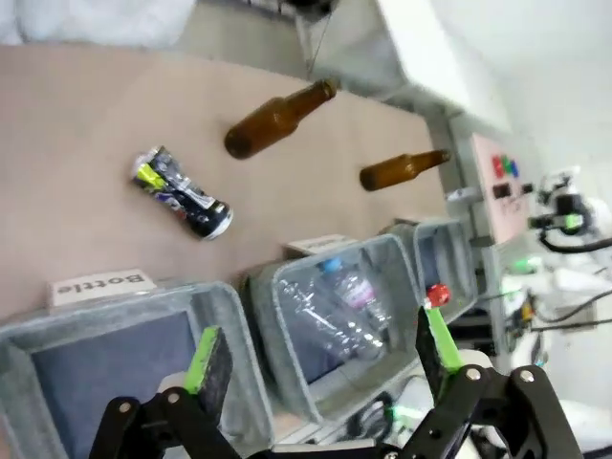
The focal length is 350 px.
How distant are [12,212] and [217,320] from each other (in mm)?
274

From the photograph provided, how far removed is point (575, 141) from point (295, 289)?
320.4 cm

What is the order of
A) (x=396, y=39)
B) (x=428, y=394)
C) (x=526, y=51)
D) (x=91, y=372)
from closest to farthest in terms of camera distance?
(x=91, y=372) < (x=428, y=394) < (x=396, y=39) < (x=526, y=51)

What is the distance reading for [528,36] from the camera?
1.840m

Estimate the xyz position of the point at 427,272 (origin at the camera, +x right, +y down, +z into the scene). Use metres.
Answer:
(0.298, 0.091, 0.809)

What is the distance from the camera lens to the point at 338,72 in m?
2.061

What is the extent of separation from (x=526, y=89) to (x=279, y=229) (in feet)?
10.800

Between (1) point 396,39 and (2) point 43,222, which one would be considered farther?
(1) point 396,39

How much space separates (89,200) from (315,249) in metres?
0.319

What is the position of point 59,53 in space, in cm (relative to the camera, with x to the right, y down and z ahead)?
(-32.2, -23.7, 32.6)

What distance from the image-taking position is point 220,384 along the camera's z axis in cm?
12.0

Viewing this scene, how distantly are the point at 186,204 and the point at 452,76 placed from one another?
139.1cm

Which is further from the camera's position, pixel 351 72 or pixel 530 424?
pixel 351 72

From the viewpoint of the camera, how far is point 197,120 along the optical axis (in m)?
0.465

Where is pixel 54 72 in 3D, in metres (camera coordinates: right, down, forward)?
(-0.319, -0.207, 0.323)

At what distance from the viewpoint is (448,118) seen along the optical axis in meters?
3.189

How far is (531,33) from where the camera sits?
1.788 metres

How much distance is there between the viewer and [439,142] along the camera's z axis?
292.9 centimetres

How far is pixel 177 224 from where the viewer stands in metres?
0.423

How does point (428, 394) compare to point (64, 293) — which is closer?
point (64, 293)

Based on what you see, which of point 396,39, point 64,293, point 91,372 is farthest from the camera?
point 396,39

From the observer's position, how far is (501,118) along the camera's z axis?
2.344 m

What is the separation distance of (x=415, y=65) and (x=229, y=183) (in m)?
0.900
